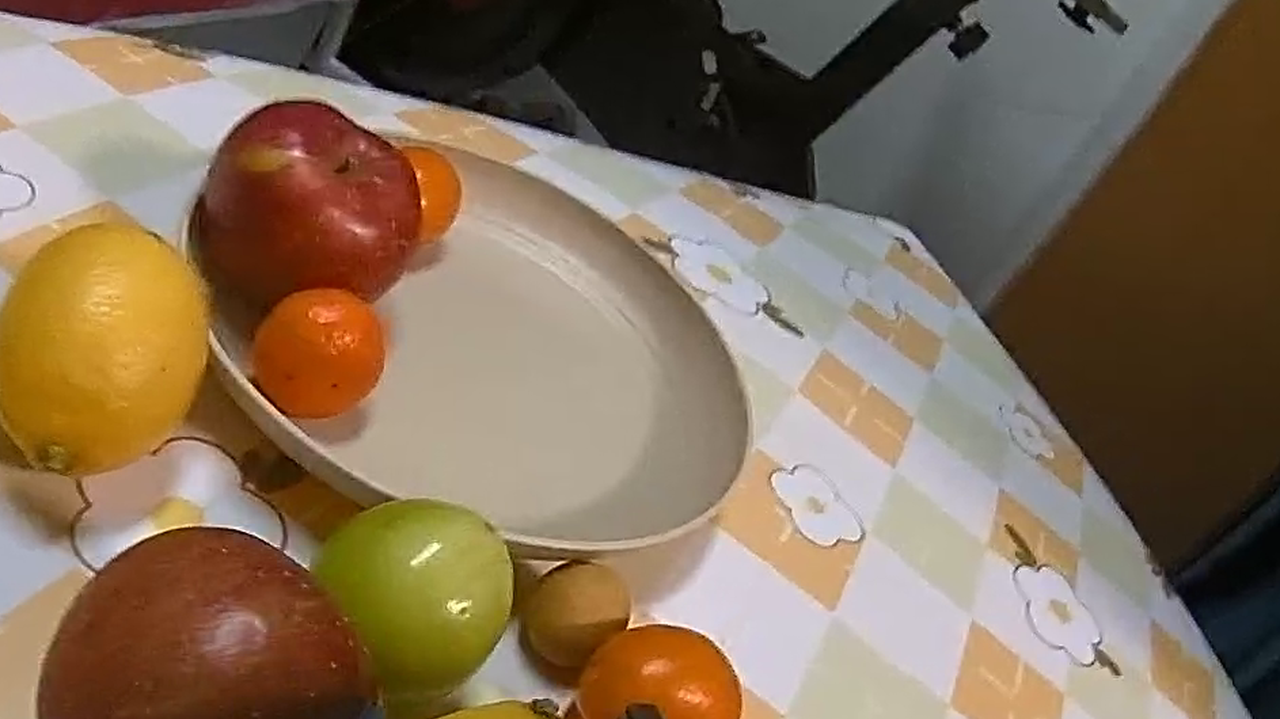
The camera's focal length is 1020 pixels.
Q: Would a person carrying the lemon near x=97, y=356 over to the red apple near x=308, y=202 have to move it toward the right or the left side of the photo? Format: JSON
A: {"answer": "right"}
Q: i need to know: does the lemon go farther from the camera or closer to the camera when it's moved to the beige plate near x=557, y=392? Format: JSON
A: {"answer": "farther"}
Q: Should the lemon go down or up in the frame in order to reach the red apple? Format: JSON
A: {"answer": "up"}
